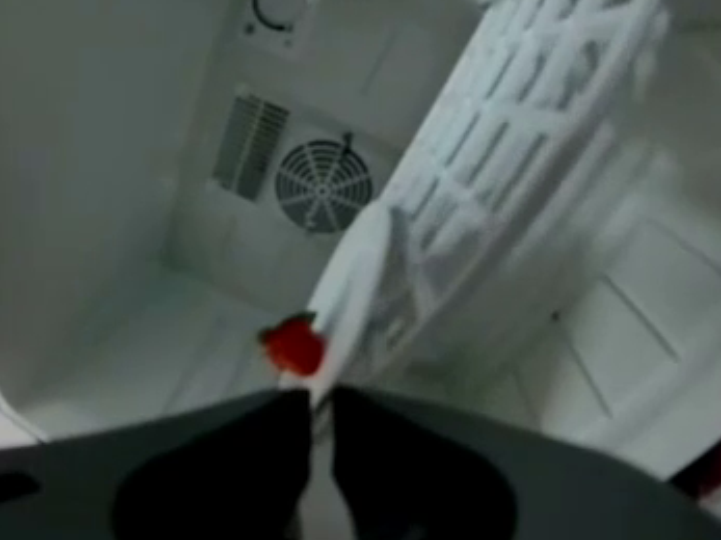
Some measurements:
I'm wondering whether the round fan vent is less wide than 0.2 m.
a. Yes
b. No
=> a
